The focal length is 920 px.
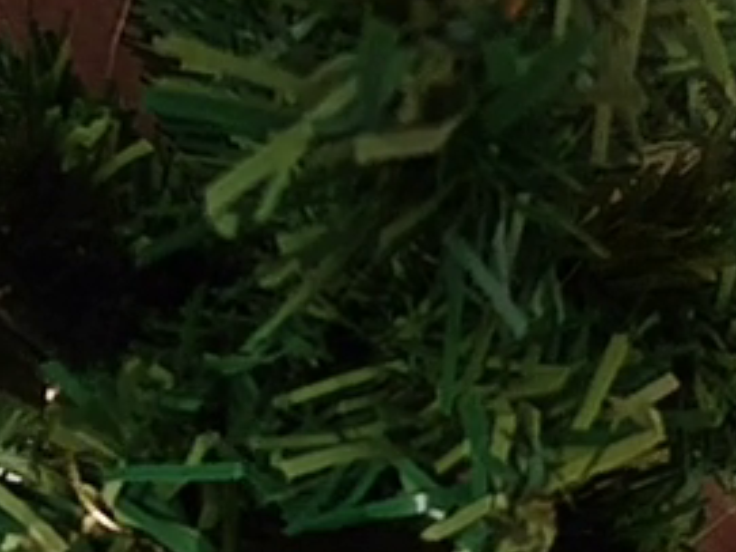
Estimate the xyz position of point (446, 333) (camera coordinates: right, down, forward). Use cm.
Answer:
(0.7, 0.5, 8.0)

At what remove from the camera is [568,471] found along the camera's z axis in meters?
0.082

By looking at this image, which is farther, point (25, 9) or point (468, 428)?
point (25, 9)

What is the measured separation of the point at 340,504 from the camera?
0.088m

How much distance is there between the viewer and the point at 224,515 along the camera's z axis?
3.62 inches

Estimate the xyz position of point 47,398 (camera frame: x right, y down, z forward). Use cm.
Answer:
(-3.7, 1.4, 10.2)

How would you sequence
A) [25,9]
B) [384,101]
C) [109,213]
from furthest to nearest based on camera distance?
[25,9], [109,213], [384,101]

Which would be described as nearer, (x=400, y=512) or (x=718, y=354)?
(x=400, y=512)

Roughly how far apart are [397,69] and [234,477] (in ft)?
0.149

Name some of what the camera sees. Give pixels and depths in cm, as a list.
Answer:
- sprigs (479, 202): 7.8 cm

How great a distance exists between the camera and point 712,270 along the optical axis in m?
0.106

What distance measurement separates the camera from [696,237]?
0.344 feet

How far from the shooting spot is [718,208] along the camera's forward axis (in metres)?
0.104

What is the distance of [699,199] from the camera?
104 millimetres

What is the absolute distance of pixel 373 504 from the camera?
88mm

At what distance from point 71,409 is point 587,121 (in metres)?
0.063

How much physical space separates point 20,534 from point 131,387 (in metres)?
0.020
